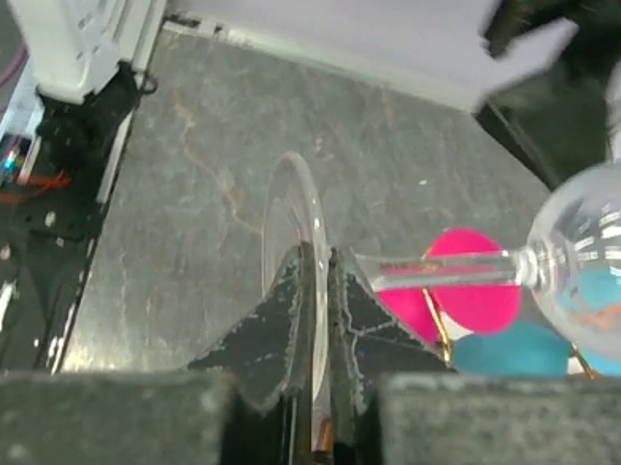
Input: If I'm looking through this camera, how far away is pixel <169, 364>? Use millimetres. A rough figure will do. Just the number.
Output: 617
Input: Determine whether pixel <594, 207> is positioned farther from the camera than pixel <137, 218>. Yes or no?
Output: no
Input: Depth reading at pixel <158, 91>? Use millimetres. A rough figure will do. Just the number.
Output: 754
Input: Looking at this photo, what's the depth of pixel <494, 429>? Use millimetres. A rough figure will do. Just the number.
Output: 33
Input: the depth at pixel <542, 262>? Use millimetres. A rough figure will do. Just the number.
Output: 194
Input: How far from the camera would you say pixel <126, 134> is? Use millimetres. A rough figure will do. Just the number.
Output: 714
